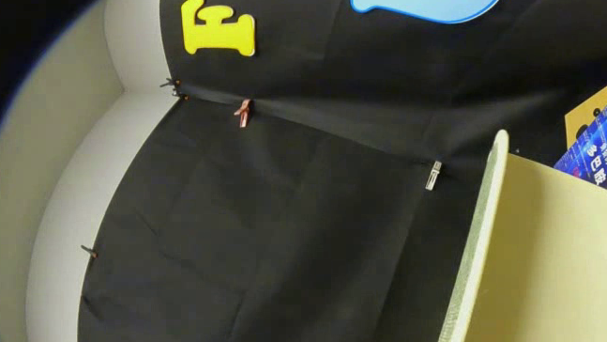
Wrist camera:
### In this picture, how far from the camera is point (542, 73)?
~56.1cm

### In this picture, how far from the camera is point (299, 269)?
~80.2cm

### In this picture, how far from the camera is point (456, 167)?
~87.2cm

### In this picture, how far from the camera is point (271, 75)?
~93.6cm

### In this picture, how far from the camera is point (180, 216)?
~93.4cm

